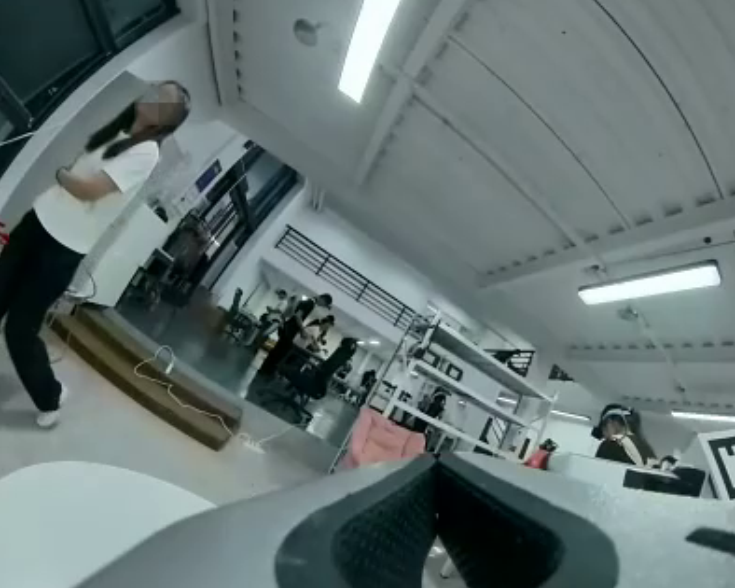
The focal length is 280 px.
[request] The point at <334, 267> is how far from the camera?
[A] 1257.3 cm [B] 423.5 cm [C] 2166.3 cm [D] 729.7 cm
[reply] D
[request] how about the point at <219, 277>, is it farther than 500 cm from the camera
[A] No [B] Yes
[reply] B
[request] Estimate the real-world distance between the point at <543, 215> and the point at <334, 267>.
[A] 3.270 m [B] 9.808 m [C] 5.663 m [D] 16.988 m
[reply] C
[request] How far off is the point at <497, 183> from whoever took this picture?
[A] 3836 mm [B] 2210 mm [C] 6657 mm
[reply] B
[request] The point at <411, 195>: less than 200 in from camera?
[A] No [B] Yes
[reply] B
